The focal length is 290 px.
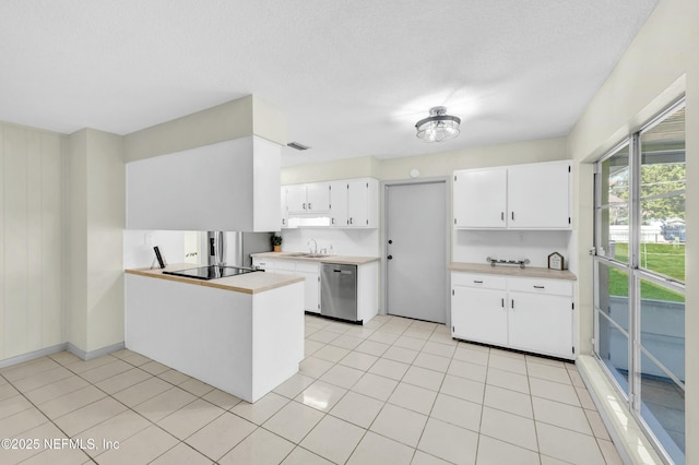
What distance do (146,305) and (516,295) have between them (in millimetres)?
3951

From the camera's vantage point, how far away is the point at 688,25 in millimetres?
1198

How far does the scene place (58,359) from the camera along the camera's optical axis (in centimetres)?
311

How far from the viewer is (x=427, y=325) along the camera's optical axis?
4.14 m

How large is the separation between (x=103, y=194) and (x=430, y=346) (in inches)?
159

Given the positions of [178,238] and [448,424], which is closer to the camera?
[448,424]

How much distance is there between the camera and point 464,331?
348cm

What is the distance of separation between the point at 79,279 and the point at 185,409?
6.94 feet

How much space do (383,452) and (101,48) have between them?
117 inches

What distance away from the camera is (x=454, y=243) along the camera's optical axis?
161 inches

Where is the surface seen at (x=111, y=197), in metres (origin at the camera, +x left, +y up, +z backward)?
(2.67, 0.40, -3.30)

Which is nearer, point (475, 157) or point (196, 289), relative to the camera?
point (196, 289)

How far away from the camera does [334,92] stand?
2344 mm

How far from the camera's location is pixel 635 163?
1979 mm

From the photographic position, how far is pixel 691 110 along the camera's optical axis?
3.89 feet

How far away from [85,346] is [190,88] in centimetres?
291

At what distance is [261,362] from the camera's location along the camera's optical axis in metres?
2.38

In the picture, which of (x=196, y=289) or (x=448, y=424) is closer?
(x=448, y=424)

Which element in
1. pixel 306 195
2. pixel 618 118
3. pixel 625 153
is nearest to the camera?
pixel 618 118

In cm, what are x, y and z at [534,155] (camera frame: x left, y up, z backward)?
(-227, 95, -361)

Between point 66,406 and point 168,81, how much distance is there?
2.60 meters

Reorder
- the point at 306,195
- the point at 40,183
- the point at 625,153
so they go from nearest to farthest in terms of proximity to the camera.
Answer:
1. the point at 625,153
2. the point at 40,183
3. the point at 306,195

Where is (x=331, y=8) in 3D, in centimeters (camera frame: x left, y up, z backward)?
(9, 110, -144)
